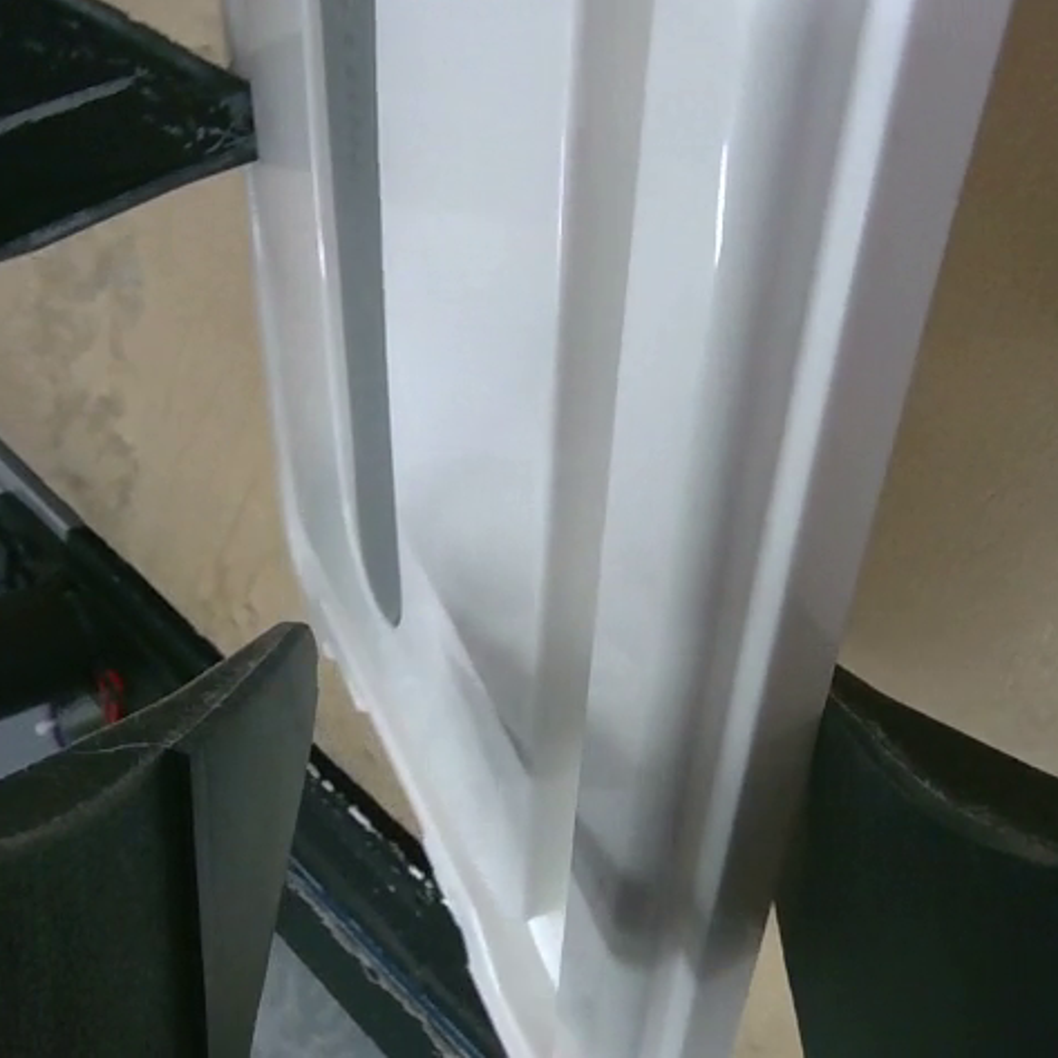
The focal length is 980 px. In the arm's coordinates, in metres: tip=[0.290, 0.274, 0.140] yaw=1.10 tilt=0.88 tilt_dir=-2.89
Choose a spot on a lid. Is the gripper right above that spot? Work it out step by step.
Lid: at (533, 258)
Going straight down, the gripper lands at: (850, 485)
Error right in the picture ≈ 0.004 m
Error up in the picture ≈ 0.056 m
Picture right, in the arm's axes = (cos(yaw), sin(yaw)) = (cos(1.10), sin(1.10)) = (0.454, 0.891)
Picture up, in the arm's axes = (-sin(yaw), cos(yaw)) = (-0.891, 0.454)
Move = error right × picture right + error up × picture up = 0.004 × (0.454, 0.891) + 0.056 × (-0.891, 0.454) = (-0.048, 0.029) m
New position = tip + move = (0.290, 0.274) + (-0.048, 0.029) = (0.242, 0.303) m
Length of the move = √((-0.048)² + 0.029²) = 0.056 m
Lined up (within 0.02 m)? 0.056 ≥ 0.02, so no
